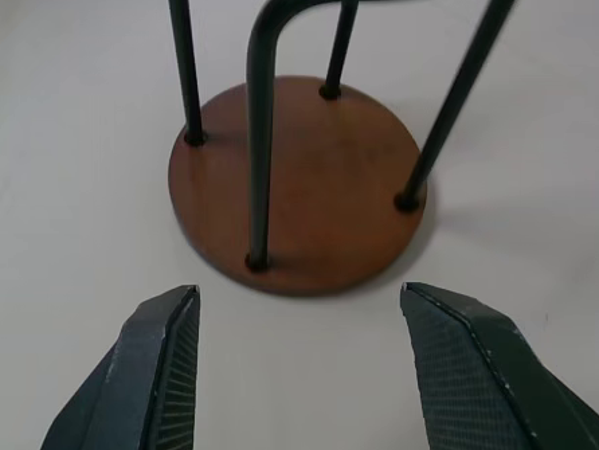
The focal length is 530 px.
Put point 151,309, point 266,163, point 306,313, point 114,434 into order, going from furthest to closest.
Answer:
point 306,313
point 266,163
point 151,309
point 114,434

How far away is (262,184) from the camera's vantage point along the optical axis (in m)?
0.148

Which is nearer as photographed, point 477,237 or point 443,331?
point 443,331

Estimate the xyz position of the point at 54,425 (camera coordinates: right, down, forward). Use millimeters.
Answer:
(-31, 25, 63)

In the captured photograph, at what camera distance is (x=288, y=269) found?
0.198m

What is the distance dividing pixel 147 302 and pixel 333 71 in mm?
174

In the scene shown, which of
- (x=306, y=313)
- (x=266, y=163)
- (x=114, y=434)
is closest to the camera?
(x=114, y=434)

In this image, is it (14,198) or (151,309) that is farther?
(14,198)

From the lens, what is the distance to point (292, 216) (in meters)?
0.211

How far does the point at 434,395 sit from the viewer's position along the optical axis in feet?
0.291

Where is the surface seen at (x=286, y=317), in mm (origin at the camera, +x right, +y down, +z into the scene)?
(-5, 34, 192)

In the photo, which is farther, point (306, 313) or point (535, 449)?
point (306, 313)

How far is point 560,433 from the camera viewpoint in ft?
0.209

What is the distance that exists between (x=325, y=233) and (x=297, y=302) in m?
0.030

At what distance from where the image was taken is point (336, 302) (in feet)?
0.646

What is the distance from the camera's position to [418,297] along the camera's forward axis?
0.098 m

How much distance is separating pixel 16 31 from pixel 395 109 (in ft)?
0.626

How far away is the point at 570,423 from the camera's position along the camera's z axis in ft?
0.213

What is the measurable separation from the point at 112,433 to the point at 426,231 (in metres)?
0.176

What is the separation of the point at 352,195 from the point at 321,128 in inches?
1.43

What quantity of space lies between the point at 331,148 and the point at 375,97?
40 mm

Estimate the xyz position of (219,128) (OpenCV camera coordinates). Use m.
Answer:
(-0.035, -0.042, 0.230)

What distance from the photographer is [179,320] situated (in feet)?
0.259
